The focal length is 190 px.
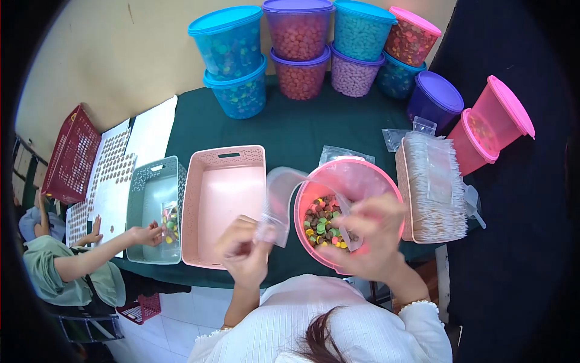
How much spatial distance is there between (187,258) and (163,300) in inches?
49.49

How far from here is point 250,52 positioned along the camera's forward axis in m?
0.414

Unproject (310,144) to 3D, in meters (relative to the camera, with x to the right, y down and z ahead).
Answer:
(0.049, -0.099, 0.581)

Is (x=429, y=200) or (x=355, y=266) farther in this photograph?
(x=429, y=200)

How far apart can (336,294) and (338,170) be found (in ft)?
1.133

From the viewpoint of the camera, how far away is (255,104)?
58.9 centimetres

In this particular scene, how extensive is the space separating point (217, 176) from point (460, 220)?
2.448 ft

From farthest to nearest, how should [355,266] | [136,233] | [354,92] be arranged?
[354,92]
[136,233]
[355,266]

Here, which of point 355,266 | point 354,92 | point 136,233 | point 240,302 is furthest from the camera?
point 354,92

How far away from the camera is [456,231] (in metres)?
0.349

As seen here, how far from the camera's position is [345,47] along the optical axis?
48.5 cm

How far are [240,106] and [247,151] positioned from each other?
0.581ft

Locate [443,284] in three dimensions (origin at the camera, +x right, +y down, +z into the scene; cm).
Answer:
(79.1, 57.9, 61.0)

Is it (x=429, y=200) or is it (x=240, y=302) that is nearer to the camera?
(x=240, y=302)

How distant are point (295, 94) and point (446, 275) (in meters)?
1.128

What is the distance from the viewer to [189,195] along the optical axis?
45.5cm

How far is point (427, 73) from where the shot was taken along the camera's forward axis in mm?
466

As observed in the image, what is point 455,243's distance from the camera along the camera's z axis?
0.605 meters

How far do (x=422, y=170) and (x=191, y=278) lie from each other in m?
0.722

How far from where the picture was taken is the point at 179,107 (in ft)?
2.220

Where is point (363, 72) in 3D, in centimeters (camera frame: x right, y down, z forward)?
(24.0, -35.8, 53.9)

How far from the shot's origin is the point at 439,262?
2.196 ft
